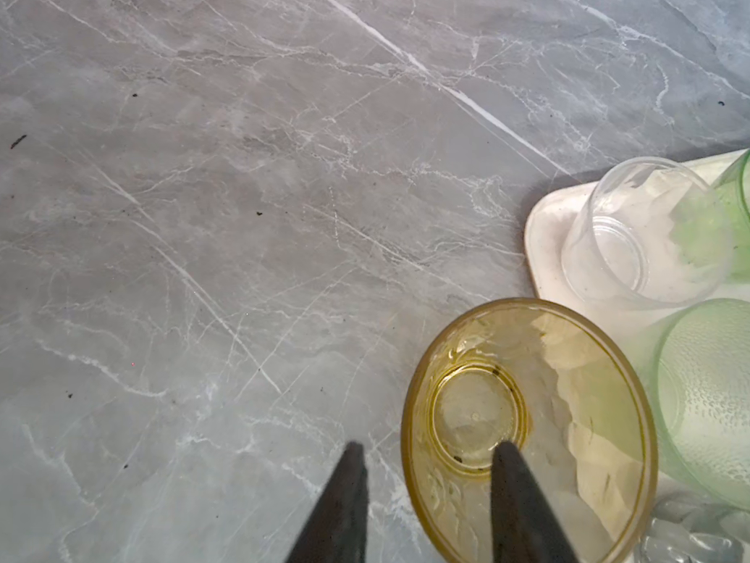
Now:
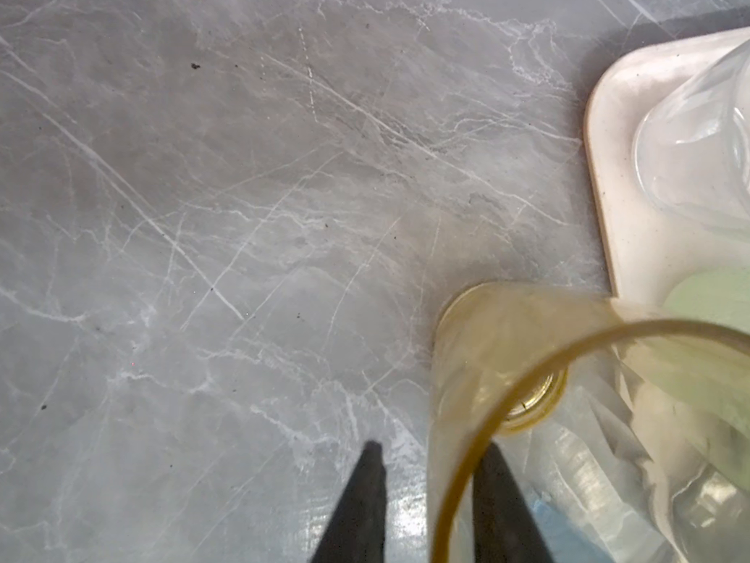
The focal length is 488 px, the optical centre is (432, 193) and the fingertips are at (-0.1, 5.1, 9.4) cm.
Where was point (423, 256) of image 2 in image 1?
[414, 341]
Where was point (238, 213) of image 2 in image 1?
[282, 312]
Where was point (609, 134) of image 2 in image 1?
[543, 249]
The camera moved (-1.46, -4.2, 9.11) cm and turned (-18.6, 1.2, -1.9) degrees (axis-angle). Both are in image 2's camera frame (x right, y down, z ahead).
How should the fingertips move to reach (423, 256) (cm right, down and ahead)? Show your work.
Same point in image 1: (414, 341)
Lens distortion: small, but non-square pixels can throw off triangulation
Depth by eye ≈ 22.1 cm
Right of the camera ≈ -0.4 cm
Down from the camera ≈ 2.7 cm
Offset = (right, down, depth) - fingertips = (-0.4, 2.7, 22.1) - (-0.1, 5.1, 9.4) = (-0.3, -2.4, 12.7) cm
Between the fingers? no
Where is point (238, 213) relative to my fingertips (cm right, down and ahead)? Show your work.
Same point in image 1: (282, 312)
Lens distortion: small, but non-square pixels can throw off triangulation
Depth by eye ≈ 21.5 cm
Right of the camera = (x - centre x) × depth / focal length = (238 - 432) × 21.5 / 488 = -8.5 cm
Down from the camera = (y - centre y) × depth / focal length = (213 - 193) × 21.5 / 488 = 0.9 cm
Offset = (right, down, depth) - fingertips = (-8.5, 0.9, 21.5) - (-0.1, 5.1, 9.4) = (-8.4, -4.2, 12.1) cm
Between the fingers? no
